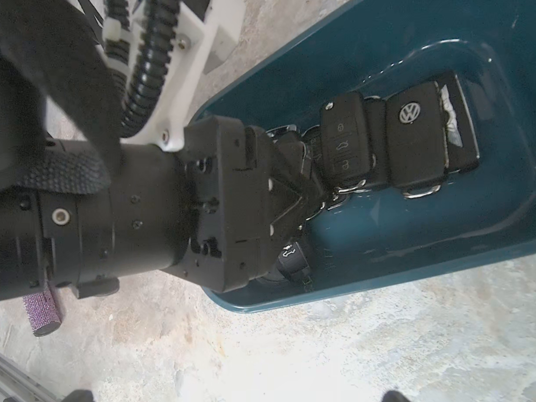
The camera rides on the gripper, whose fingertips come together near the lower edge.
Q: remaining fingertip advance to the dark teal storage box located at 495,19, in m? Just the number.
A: 0.156
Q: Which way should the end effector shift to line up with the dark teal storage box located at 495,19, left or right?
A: right
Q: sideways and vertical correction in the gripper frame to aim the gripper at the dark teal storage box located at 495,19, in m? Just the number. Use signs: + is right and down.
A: (0.160, -0.116)
